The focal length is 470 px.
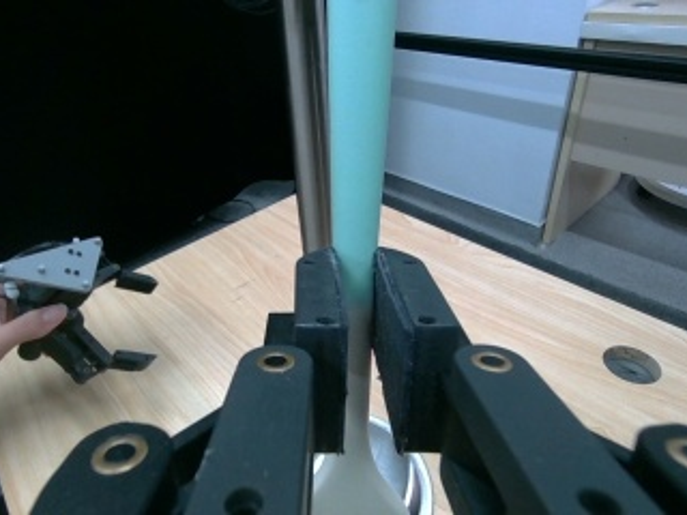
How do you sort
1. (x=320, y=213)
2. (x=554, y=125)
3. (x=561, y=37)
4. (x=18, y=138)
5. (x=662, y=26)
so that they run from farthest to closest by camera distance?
(x=554, y=125) > (x=561, y=37) > (x=662, y=26) > (x=18, y=138) > (x=320, y=213)

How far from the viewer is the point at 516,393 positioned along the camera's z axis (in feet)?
0.208

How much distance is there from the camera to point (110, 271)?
0.459 metres

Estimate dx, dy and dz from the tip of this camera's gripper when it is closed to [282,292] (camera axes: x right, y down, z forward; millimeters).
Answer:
(-81, 37, 482)

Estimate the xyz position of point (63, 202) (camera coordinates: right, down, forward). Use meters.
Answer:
(-0.730, -0.143, 1.164)

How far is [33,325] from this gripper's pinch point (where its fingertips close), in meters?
0.375

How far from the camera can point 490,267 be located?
2.013 ft

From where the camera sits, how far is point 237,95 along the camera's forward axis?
143.5 cm

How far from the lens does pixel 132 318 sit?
0.567 meters

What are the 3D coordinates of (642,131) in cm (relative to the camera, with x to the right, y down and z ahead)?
(81.2, -34.2, 131.5)

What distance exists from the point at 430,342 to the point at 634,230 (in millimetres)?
1917

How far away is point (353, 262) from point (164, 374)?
1.491 feet

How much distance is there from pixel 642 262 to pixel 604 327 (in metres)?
1.241

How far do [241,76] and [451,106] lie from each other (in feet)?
2.346

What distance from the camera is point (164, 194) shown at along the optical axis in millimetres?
1378

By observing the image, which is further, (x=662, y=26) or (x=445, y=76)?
(x=445, y=76)

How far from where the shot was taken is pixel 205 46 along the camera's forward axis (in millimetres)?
1288

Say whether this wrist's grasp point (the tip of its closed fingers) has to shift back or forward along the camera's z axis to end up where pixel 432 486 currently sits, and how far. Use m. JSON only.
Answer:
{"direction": "forward", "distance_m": 0.269}

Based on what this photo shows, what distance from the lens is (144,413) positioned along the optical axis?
451 millimetres

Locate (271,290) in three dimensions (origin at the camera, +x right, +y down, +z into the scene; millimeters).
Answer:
(-94, 43, 598)

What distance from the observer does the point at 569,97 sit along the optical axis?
1.365 metres

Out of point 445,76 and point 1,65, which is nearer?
point 1,65

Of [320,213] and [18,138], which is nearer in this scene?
[320,213]

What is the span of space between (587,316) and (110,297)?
0.586 m

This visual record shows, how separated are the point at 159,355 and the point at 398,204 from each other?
1.484 meters

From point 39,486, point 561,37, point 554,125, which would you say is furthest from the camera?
point 554,125

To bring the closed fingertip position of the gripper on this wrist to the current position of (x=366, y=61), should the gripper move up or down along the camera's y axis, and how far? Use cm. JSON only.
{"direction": "up", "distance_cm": 4.0}
